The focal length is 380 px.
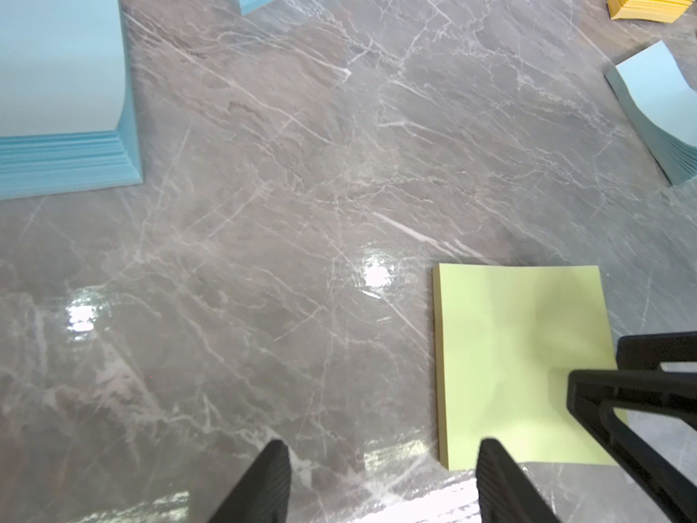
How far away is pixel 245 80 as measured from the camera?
0.169 m

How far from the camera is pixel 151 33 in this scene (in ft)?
0.541

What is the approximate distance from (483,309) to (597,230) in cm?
8.8

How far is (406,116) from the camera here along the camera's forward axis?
0.181 m

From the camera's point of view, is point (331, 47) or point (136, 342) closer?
point (136, 342)

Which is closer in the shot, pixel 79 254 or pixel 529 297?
pixel 79 254

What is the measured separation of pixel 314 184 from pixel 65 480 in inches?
5.00

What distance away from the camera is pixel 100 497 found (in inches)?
5.31

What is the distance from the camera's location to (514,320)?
0.535 ft

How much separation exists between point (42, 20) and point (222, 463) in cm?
16.7

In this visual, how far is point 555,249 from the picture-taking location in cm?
18.5

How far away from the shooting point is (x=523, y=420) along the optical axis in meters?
0.155

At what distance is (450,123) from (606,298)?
0.118 meters

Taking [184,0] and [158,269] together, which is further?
[184,0]

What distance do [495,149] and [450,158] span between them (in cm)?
2.8

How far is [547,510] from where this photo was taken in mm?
71

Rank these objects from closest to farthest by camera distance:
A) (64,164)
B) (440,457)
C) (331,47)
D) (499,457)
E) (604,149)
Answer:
(499,457) → (64,164) → (440,457) → (331,47) → (604,149)

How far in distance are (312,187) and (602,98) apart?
7.26 inches

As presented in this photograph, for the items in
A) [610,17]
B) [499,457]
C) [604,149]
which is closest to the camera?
[499,457]

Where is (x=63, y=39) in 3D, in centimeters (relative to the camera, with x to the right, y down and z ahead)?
(-10.6, -7.8, 15.0)

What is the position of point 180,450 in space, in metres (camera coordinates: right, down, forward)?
(-0.057, 0.061, 0.141)

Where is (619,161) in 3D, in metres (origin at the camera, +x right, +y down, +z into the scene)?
(0.158, -0.055, 0.204)

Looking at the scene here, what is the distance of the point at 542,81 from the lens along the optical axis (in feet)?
0.667
